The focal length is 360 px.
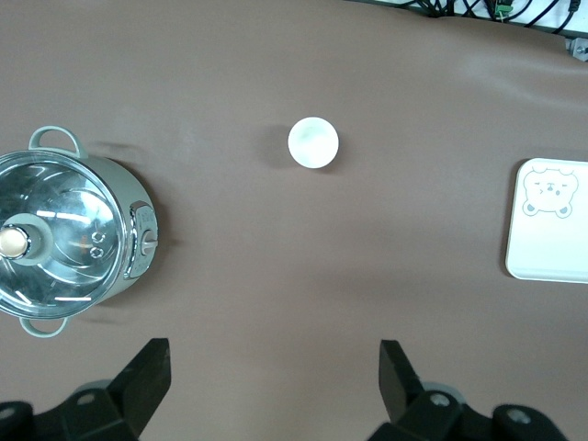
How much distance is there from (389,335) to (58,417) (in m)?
0.631

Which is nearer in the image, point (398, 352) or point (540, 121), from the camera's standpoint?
point (398, 352)

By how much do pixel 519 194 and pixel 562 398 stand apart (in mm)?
411

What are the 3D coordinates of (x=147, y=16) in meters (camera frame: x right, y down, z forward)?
(-0.255, -0.355, 0.601)

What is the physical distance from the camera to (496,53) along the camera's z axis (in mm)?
622

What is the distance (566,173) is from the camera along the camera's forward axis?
0.640m

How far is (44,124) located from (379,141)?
587 mm

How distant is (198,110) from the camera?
61.9 cm

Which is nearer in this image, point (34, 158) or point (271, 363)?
point (34, 158)

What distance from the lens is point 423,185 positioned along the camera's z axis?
64.0cm

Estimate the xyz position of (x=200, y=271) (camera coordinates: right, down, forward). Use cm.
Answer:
(-17.4, 8.5, 64.5)

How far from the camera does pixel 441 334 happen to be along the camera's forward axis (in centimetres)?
66.8

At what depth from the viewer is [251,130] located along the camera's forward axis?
625 mm

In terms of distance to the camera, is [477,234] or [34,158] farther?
[477,234]

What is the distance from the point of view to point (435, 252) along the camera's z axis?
652 millimetres

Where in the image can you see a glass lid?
(63, 243)

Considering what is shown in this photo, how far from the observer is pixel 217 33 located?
60.7cm

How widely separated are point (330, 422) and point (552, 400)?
17.11 inches
